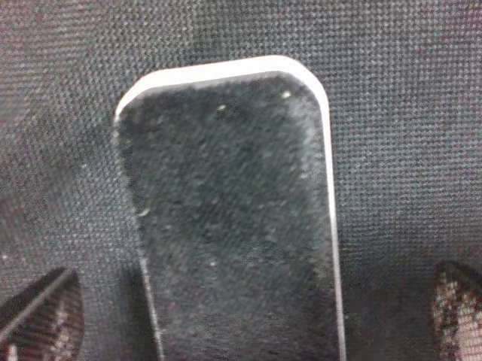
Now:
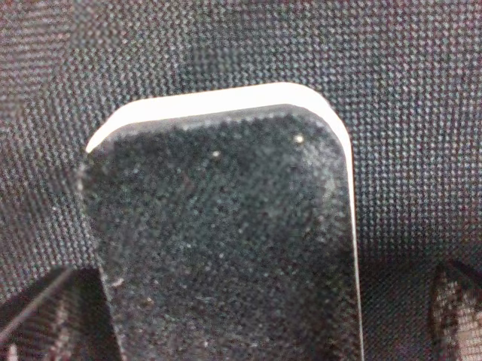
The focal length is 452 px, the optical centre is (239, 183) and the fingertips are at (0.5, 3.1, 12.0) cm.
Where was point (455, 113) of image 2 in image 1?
[414, 83]
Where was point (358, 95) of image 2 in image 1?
[335, 68]
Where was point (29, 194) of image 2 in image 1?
[64, 153]
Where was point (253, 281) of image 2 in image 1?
[250, 211]
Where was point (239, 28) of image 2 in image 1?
[237, 12]
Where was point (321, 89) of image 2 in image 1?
[305, 62]
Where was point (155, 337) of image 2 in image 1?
[172, 259]
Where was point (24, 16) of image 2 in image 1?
[62, 3]
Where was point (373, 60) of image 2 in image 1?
[347, 39]
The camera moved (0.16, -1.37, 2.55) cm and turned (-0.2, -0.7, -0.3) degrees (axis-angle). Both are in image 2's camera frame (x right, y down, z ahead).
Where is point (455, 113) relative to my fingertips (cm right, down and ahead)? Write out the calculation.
Match in image 1: (414, 83)
Lens distortion: small
Without the rotation = (414, 83) rotated by (0.2, 0.7, 0.3) degrees = (421, 82)
Disparity in x = 421 - 455 = -34 px
Pixels from centre = 421 - 239 = 182 px
Depth = (focal length * move right - pixels from centre * move ahead) / disparity = (452 * 0.16 - 182 * 2.55) / (-34) = (72.32 - 464.1) / (-34) = -391.78 / (-34) = 11.5 cm
Right of the camera = (x - centre x) * depth / focal length = (455 - 239) * 11.5 / 452 = 5.5 cm
Down from the camera = (y - centre y) * depth / focal length = (113 - 183) * 11.5 / 452 = -1.8 cm
Offset = (right, down, depth) - fingertips = (5.5, -1.8, 11.5) - (0.5, 3.1, 12.0) = (5.0, -4.9, -0.5) cm
Between the fingers? no
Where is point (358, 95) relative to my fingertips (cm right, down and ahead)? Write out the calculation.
Match in image 1: (335, 68)
Lens distortion: small
Without the rotation = (335, 68) rotated by (0.2, 0.7, 0.3) degrees = (341, 67)
Disparity in y = 67 - 95 = -28 px
Pixels from centre = 67 - 183 = -116 px
Depth = (focal length * move down - pixels from centre * move ahead) / disparity = (452 * (-1.37) - (-116) * 2.55) / (-28) = (-619.24 - (-295.8)) / (-28) = -323.44 / (-28) = 11.6 cm
Right of the camera = (x - centre x) * depth / focal length = (358 - 239) * 11.6 / 452 = 3.1 cm
Down from the camera = (y - centre y) * depth / focal length = (95 - 183) * 11.6 / 452 = -2.3 cm
Offset = (right, down, depth) - fingertips = (3.1, -2.3, 11.6) - (0.5, 3.1, 12.0) = (2.6, -5.4, -0.4) cm
Between the fingers? no
